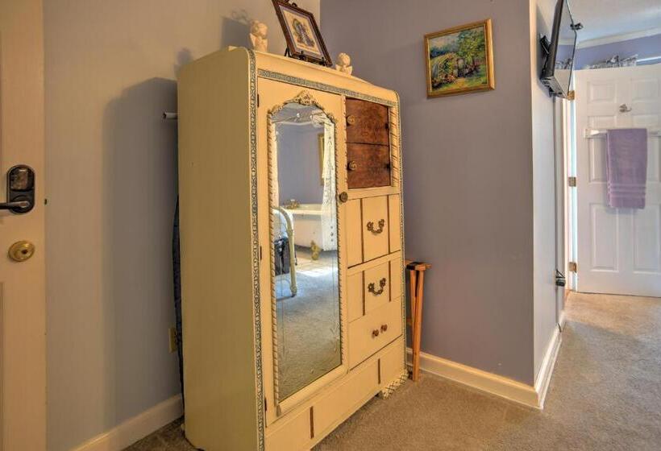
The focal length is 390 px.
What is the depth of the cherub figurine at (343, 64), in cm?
187.2
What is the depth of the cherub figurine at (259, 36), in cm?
155.7
